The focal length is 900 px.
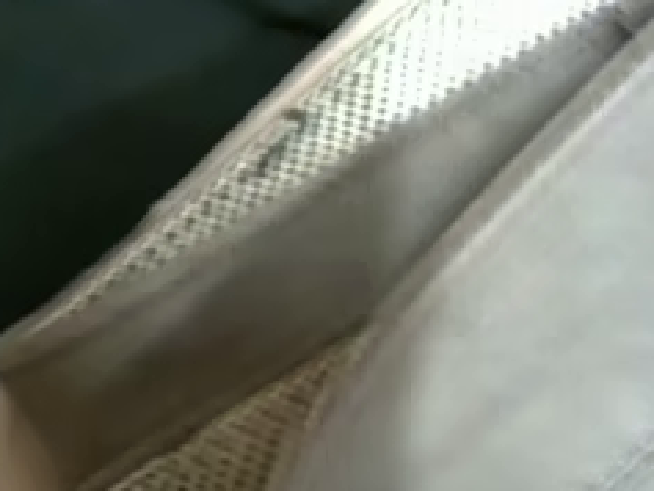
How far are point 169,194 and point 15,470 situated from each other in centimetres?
4.0

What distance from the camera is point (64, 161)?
11.6cm

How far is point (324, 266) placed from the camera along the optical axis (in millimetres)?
115

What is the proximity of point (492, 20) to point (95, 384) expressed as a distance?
0.071 meters

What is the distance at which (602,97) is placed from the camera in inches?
4.98

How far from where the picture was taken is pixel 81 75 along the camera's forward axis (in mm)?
117

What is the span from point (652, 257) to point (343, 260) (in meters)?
0.043

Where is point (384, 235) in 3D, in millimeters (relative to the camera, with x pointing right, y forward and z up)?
(7, 118, 1)

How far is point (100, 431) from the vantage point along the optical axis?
108 millimetres

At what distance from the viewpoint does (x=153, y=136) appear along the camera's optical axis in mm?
120

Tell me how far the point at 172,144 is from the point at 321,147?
2.1 centimetres

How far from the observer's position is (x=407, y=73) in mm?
120

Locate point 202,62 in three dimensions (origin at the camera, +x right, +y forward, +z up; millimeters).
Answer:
(-17, 124, 25)

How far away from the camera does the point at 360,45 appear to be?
11.9 cm

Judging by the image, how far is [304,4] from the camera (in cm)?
12.5

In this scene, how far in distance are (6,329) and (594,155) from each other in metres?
0.081

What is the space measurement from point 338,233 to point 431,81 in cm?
2.4

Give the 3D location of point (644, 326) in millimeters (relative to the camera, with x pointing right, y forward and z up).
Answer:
(42, 126, -11)
